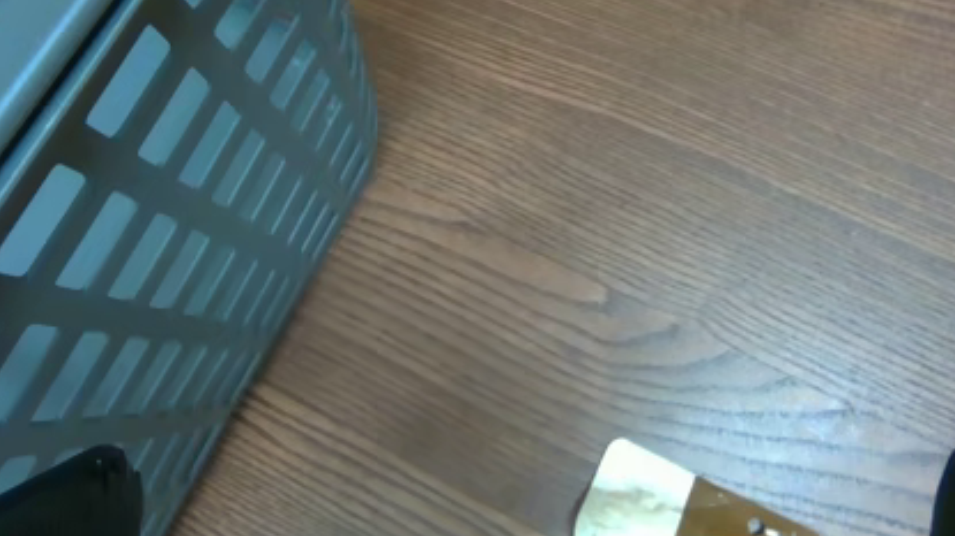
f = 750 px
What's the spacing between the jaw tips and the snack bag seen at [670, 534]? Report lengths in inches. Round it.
11 in
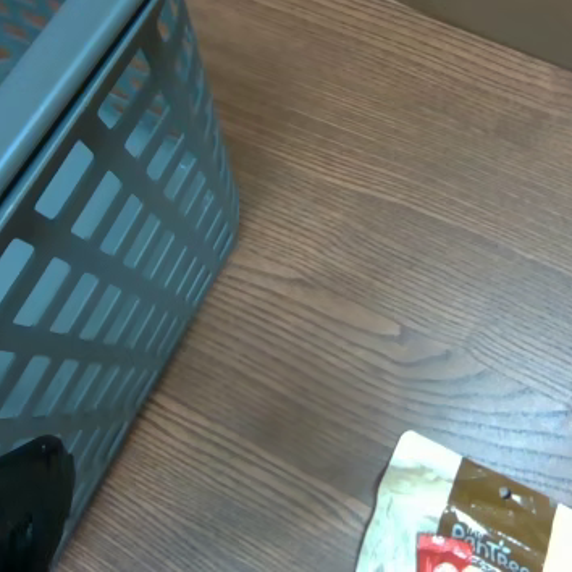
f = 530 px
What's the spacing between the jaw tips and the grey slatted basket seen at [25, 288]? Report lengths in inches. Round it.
5 in
